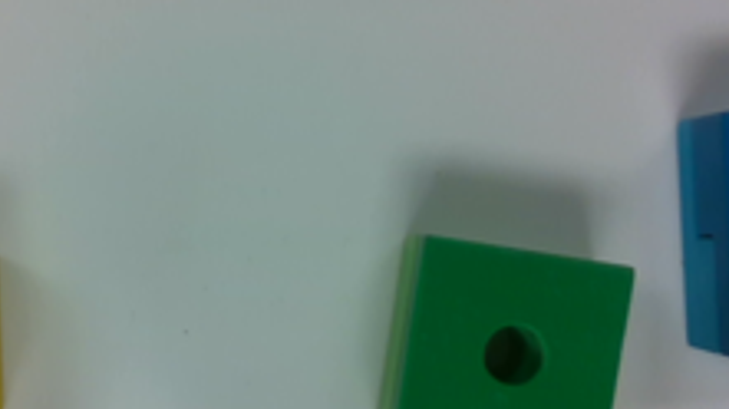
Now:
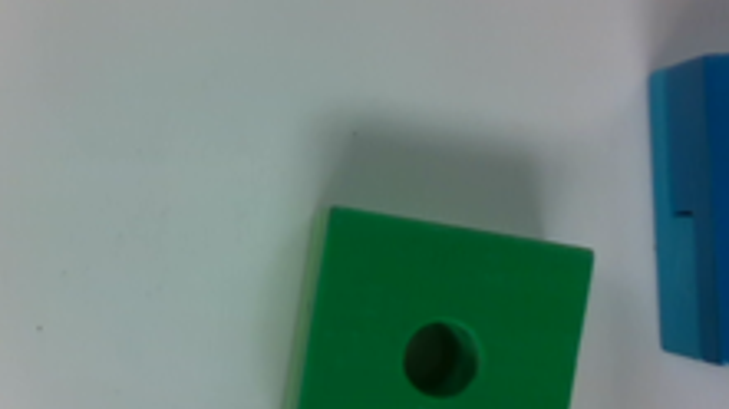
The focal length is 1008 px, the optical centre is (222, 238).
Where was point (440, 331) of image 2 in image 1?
[511, 332]
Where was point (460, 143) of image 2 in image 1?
[523, 179]
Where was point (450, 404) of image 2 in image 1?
[521, 390]
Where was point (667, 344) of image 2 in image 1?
[693, 340]
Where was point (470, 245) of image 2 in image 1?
[535, 265]
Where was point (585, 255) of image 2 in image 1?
[627, 272]
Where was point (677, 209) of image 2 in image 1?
[701, 232]
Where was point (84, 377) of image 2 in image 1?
[222, 370]
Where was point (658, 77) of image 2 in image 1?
[685, 125]
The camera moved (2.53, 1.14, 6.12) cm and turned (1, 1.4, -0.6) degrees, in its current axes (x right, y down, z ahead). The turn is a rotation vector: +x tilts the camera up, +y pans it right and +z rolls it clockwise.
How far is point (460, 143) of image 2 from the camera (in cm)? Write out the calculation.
In image 1: (523, 179)
Lens distortion: small
Corrected for the turn = (523, 179) rotated by (-1, -1.4, 0.6) degrees = (497, 200)
Parallax in y = 200 − 143 = 57 px
Pixels from centre = 200 − 238 = -38 px
Depth = (focal length × move down − pixels from centre × move ahead) ÷ parallax = (1008 × 1.14 − (-38) × 6.12) ÷ 57 = (1149.12 − (-232.56)) ÷ 57 = 1381.68 ÷ 57 = 24.2 cm
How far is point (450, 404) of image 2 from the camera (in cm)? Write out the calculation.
In image 1: (521, 390)
Lens distortion: small
Corrected for the turn = (521, 390) rotated by (-1, -1.4, 0.6) degrees = (493, 410)
Parallax in x = 493 − 450 = 43 px
Pixels from centre = 493 − 222 = 271 px
Depth = (focal length × move right − pixels from centre × move ahead) ÷ parallax = (1008 × 2.53 − 271 × 6.12) ÷ 43 = (2550.24 − 1658.52) ÷ 43 = 891.72 ÷ 43 = 20.7 cm
